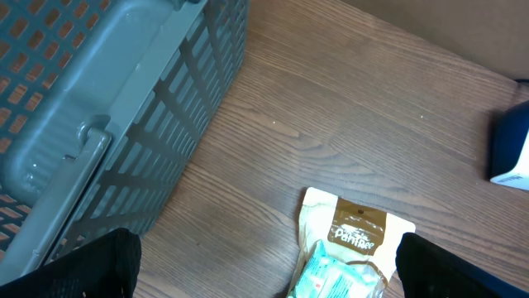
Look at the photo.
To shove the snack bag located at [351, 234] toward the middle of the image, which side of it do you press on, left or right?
right

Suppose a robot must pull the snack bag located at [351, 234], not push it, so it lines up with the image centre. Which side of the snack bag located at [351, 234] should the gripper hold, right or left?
left

